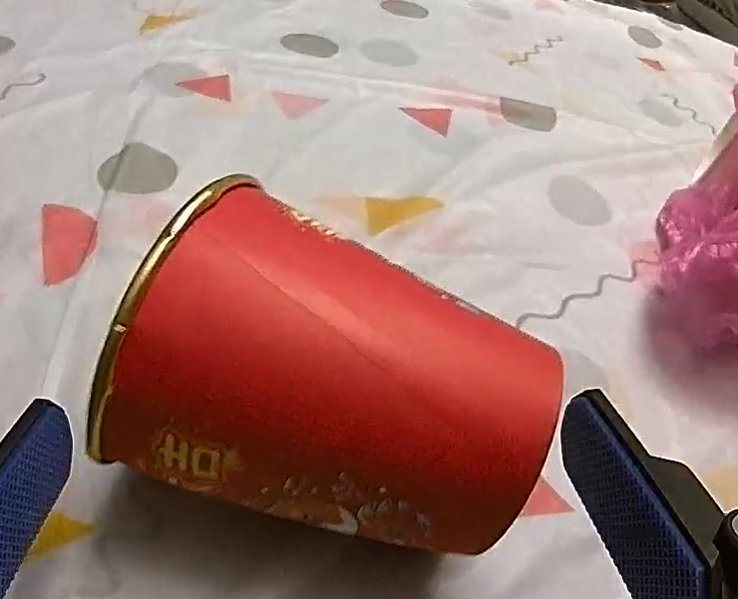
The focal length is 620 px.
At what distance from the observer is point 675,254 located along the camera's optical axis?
0.695ft

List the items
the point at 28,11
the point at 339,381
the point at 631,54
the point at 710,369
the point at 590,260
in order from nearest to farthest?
the point at 339,381
the point at 710,369
the point at 590,260
the point at 28,11
the point at 631,54

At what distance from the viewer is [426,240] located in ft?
0.72

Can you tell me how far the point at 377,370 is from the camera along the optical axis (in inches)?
4.37

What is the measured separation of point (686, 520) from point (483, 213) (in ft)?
0.57

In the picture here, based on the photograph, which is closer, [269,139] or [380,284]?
[380,284]

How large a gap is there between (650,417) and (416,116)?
172 millimetres

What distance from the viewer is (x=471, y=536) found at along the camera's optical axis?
0.12m

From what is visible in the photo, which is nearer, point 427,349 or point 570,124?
point 427,349

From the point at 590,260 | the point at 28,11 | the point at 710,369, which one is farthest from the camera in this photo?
the point at 28,11

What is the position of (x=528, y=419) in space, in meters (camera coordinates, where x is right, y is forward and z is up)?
(0.031, 0.113, -0.023)

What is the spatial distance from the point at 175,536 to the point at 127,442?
0.04 metres

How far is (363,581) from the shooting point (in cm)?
13.4

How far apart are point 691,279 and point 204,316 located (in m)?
0.17

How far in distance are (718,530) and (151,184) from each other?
0.20 meters

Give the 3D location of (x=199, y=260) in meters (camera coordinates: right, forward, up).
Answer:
(-0.031, 0.110, 0.007)

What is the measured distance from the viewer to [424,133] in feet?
0.88

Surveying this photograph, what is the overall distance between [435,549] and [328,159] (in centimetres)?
16.4

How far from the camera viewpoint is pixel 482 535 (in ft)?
0.38

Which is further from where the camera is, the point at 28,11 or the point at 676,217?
the point at 28,11

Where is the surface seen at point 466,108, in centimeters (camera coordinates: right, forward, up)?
(5.0, 29.2, 9.5)

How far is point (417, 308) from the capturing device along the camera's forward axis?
0.12 metres

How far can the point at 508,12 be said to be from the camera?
16.22 inches
